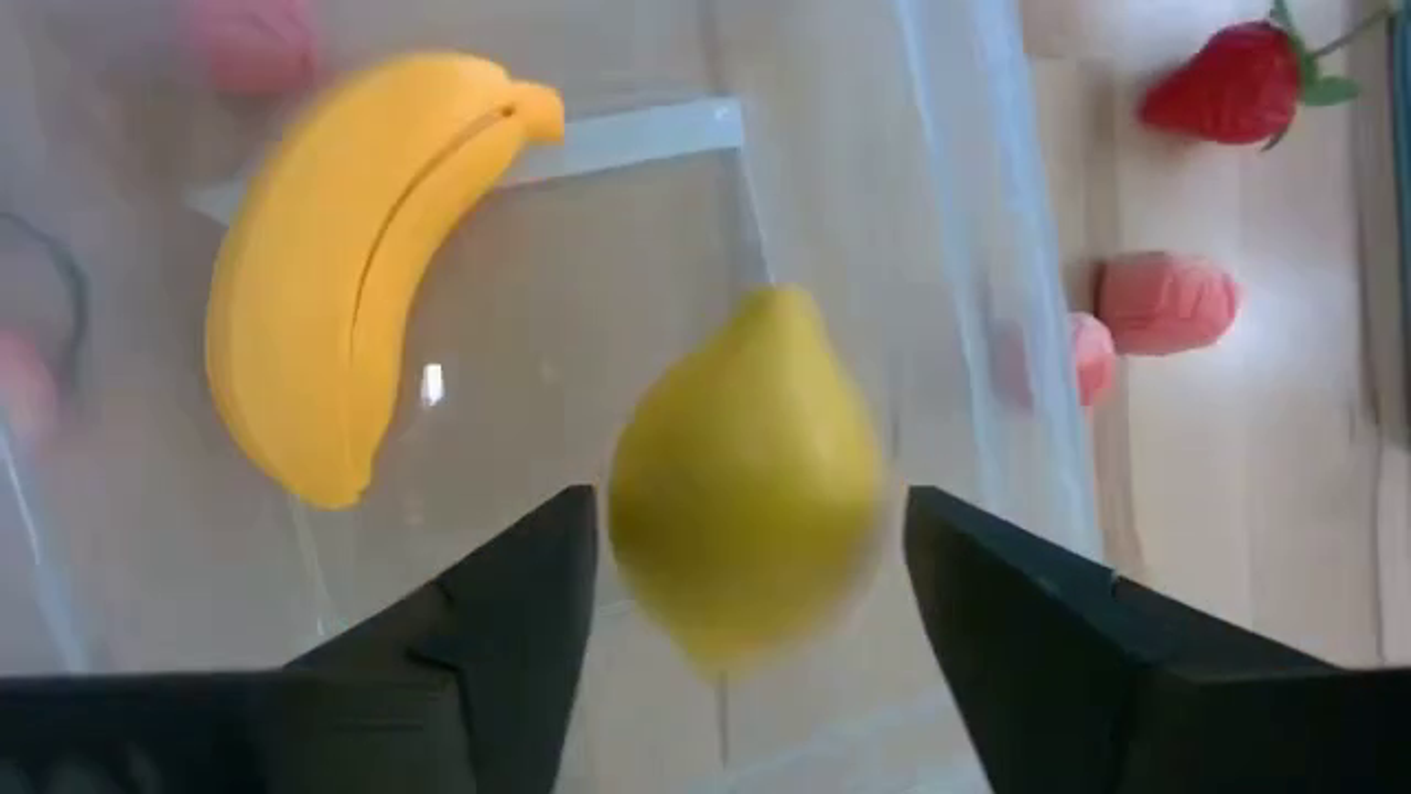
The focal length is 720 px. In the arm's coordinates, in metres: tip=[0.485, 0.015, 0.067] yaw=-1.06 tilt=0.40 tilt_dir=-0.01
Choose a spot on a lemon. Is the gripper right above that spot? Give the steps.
Lemon: pixel (746, 497)
Going straight down, the gripper lands at: (773, 521)
Offset right in the picture ≈ -0.006 m
Offset up in the picture ≈ 0.004 m
Picture right, in the arm's axes = (cos(yaw), sin(yaw)) = (cos(-1.06), sin(-1.06)) = (0.489, -0.872)
Picture up, in the arm's axes = (-sin(yaw), cos(yaw)) = (0.872, 0.489)
Move = offset right × picture right + offset up × picture up = -0.006 × (0.489, -0.872) + 0.004 × (0.872, 0.489) = (0.001, 0.007) m
Target = tip + move = (0.485, 0.015) + (0.001, 0.007) = (0.486, 0.022) m
Length of the move = √(0.001² + 0.007²) = 0.007 m
Lined up (within 0.02 m)? 0.007 < 0.02, so yes
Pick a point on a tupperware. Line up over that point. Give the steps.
Tupperware: pixel (968, 287)
Going straight down, the gripper lands at: (773, 521)
Offset right in the picture ≈ 0.078 m
Offset up in the picture ≈ 0.048 m
Picture right, in the arm's axes = (cos(yaw), sin(yaw)) = (cos(-1.06), sin(-1.06)) = (0.489, -0.872)
Picture up, in the arm's axes = (-sin(yaw), cos(yaw)) = (0.872, 0.489)
Move = offset right × picture right + offset up × picture up = 0.078 × (0.489, -0.872) + 0.048 × (0.872, 0.489) = (0.080, -0.045) m
Target = tip + move = (0.485, 0.015) + (0.080, -0.045) = (0.565, -0.030) m
Length of the move = √(0.080² + (-0.045)²) = 0.092 m
Lined up already (within 0.02 m)? 0.092 ≥ 0.02, so no
